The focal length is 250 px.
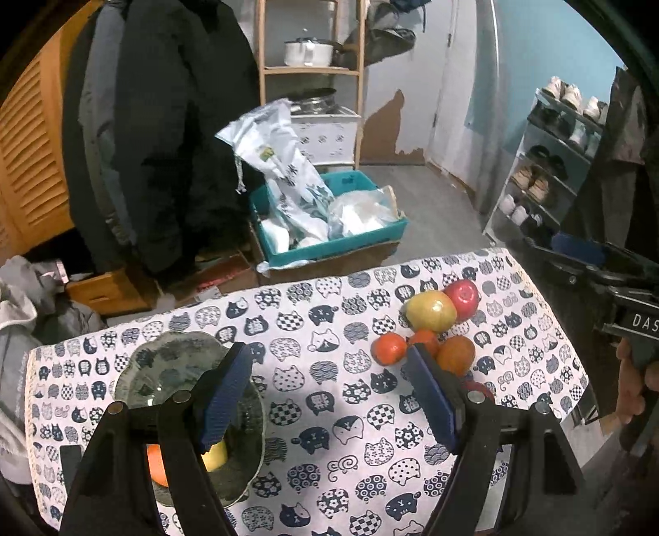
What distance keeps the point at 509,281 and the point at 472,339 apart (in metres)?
0.192

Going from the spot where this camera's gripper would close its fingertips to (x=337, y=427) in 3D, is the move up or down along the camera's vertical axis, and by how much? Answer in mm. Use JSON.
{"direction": "down", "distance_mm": 152}

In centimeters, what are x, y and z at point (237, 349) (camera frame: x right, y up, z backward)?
(-4.0, -3.2, -10.5)

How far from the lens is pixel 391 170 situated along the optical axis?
1.606m

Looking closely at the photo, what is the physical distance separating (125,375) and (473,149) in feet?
6.459

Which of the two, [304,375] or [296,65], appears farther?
[296,65]

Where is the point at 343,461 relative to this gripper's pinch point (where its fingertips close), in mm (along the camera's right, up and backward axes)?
(19, -186, -115)

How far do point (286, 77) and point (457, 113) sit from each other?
1.276 metres

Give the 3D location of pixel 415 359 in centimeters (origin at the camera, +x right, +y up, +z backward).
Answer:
(3.9, -3.6, -10.4)

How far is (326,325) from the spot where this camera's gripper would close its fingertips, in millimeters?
250

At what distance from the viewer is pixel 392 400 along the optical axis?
1.027 ft

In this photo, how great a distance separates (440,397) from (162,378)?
387 millimetres

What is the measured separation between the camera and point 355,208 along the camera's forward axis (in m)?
0.590

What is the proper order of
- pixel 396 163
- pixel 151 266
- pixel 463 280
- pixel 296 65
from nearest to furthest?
pixel 463 280, pixel 151 266, pixel 296 65, pixel 396 163

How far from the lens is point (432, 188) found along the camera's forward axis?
149.0 cm

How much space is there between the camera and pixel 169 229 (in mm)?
472

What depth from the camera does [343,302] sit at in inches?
15.89

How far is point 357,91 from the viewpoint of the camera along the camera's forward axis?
59.5 cm

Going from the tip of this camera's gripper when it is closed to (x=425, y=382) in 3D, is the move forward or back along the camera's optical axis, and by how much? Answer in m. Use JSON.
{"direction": "back", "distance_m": 0.040}

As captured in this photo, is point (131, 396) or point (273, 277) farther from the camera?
point (273, 277)

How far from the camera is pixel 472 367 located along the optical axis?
1.152ft

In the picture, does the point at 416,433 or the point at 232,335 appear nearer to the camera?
the point at 416,433

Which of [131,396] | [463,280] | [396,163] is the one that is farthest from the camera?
[396,163]

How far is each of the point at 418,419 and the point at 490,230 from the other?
1.259m

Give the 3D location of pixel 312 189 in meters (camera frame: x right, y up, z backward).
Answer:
(-0.037, 0.217, -0.589)

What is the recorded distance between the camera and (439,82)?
4.038ft

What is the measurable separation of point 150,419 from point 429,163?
6.865ft
